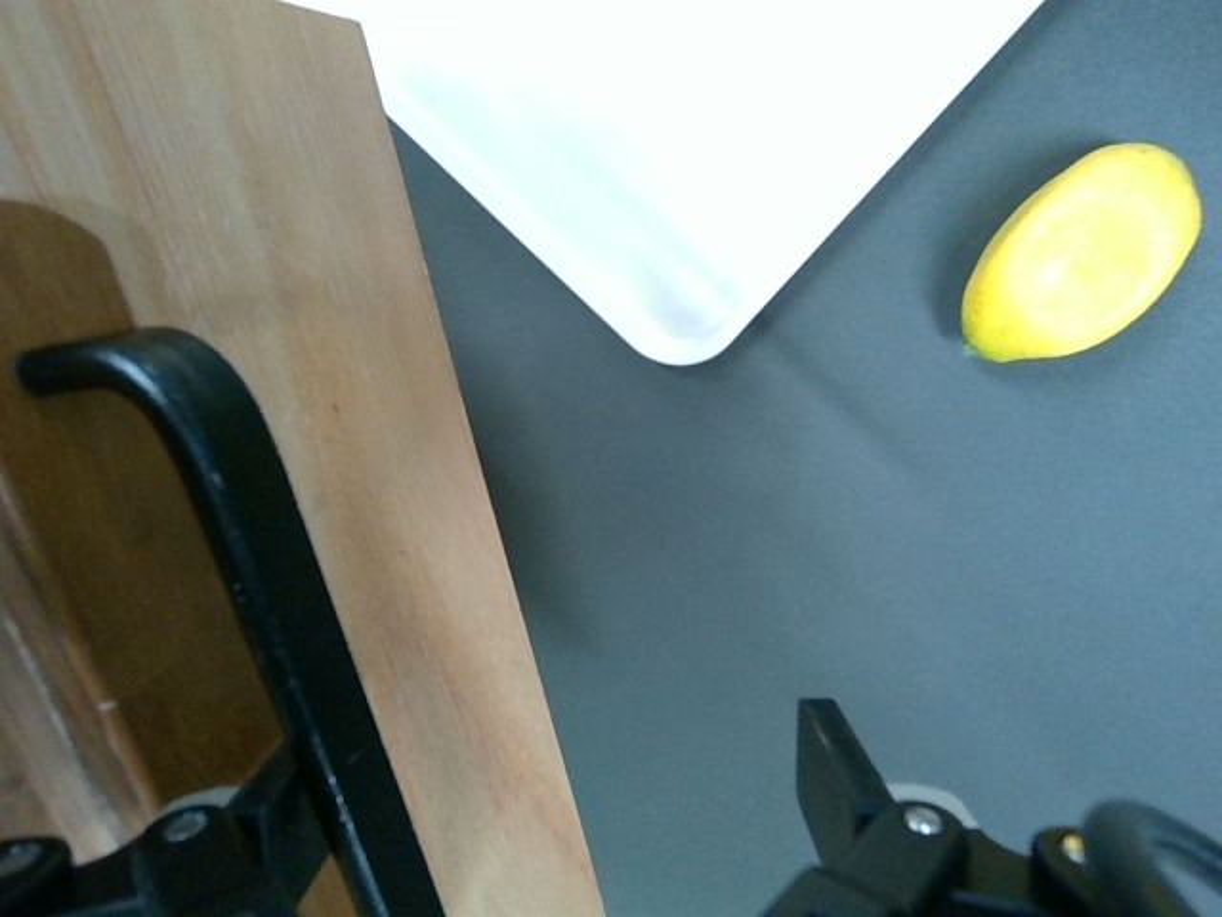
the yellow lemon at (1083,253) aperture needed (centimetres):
5.6
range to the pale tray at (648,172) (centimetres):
33.0
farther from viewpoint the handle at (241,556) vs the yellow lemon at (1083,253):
yellow lemon
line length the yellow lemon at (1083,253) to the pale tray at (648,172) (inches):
6.9
